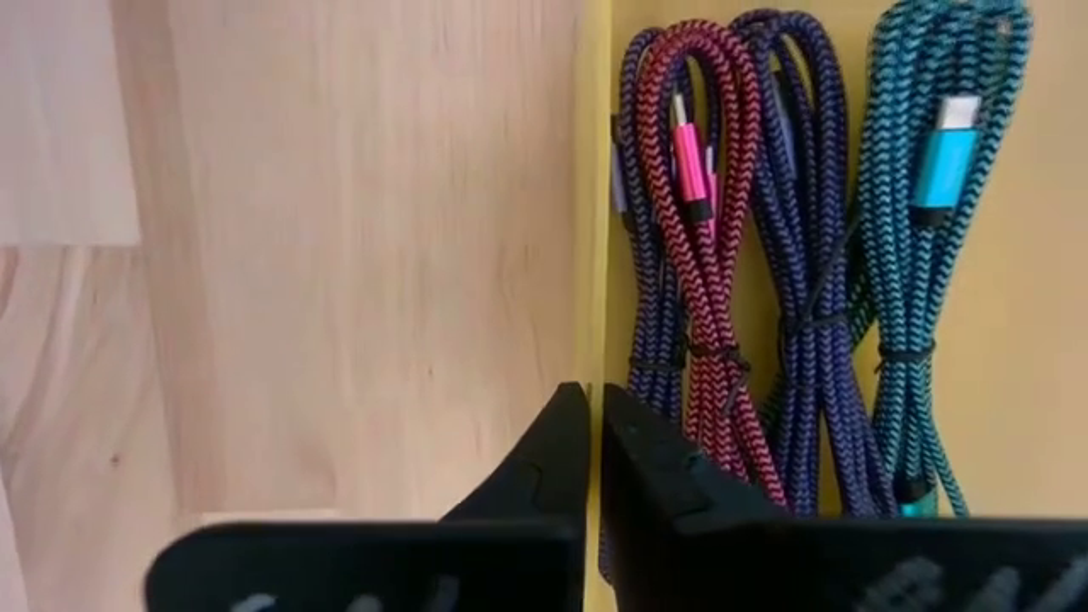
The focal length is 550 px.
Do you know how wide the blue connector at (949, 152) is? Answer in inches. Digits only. 0.4
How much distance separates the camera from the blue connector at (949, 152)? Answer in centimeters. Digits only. 13.0
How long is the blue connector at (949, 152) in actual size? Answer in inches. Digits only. 1.2
